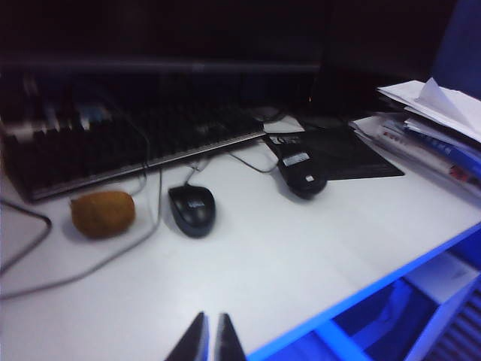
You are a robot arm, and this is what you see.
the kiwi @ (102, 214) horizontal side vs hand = left
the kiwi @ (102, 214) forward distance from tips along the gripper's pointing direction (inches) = 10.3
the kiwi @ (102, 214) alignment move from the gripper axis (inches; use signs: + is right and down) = -6.3, 5.7
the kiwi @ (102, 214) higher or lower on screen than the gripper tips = higher
